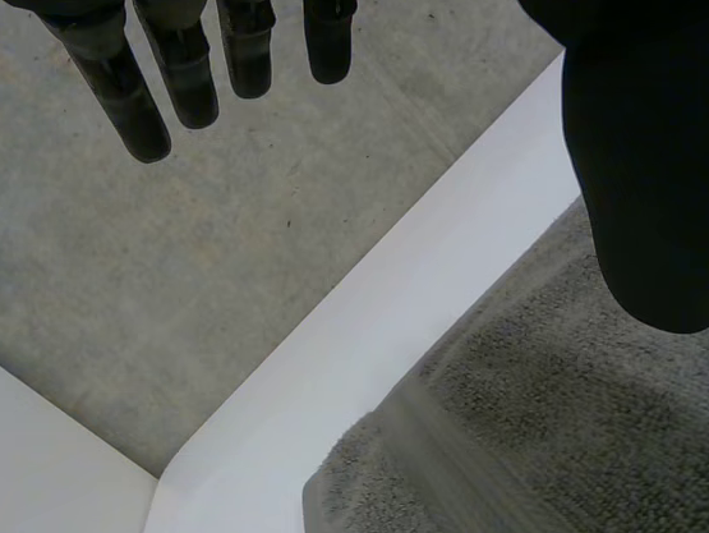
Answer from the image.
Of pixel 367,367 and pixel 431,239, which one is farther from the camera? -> pixel 431,239
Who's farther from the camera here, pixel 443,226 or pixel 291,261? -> pixel 291,261
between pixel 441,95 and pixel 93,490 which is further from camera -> pixel 441,95
